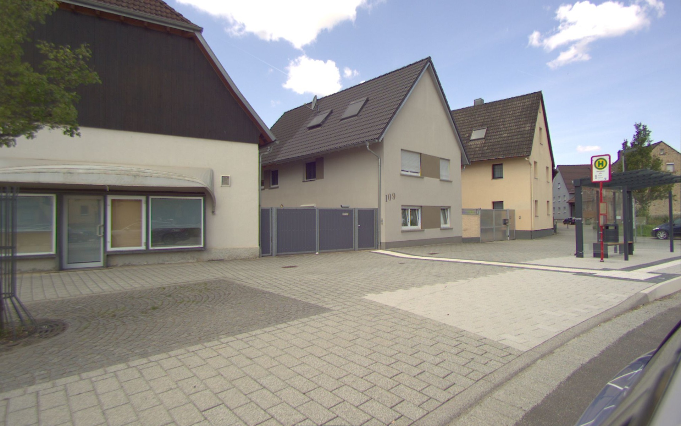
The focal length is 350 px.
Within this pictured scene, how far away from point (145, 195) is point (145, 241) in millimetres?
1336

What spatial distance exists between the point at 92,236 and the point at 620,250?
18.1m

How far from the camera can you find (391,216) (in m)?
15.7

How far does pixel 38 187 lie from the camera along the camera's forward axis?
9592 mm

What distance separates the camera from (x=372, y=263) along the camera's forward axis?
1113 cm

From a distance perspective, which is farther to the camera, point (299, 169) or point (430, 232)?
point (299, 169)

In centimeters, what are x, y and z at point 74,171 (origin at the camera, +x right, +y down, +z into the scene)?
(-695, -95, 935)

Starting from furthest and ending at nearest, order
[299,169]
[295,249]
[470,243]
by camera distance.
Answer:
[299,169], [470,243], [295,249]

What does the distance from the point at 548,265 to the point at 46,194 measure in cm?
1360

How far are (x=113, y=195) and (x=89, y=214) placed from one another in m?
1.00

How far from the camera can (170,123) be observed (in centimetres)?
1122

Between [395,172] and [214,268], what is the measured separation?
9.21 m

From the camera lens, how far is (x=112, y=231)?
10.4 m

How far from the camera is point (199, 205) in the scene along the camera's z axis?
1148 centimetres

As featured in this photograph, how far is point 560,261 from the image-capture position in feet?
33.2

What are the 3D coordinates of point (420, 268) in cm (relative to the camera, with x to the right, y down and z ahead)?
(228, 155, 944)

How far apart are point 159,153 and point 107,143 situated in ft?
4.53

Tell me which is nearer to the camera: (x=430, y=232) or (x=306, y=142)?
(x=430, y=232)

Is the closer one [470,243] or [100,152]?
[100,152]

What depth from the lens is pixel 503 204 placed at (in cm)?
2507

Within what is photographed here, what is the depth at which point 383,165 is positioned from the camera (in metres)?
15.5

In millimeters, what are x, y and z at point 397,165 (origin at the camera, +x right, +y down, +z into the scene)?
(2823, -1926, 16104)

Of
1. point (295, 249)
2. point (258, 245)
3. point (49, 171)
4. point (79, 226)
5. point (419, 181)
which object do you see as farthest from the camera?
point (419, 181)
